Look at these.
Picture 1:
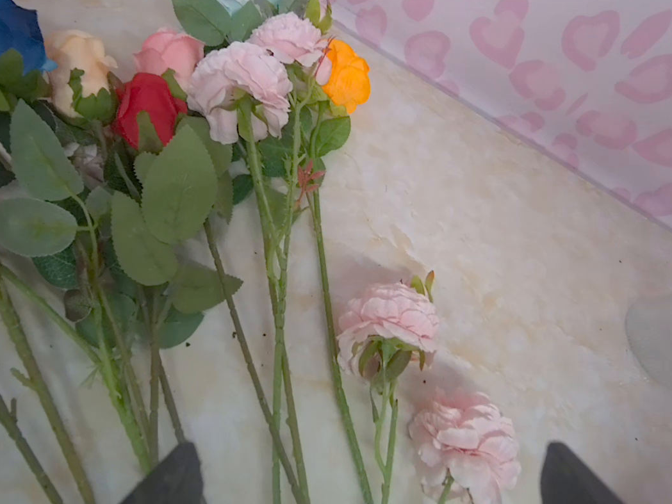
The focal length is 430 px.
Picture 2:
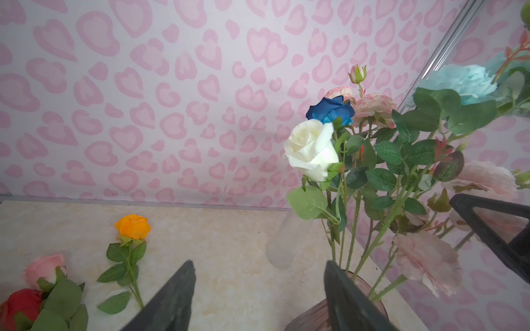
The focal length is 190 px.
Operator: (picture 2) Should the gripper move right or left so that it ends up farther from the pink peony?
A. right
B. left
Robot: B.
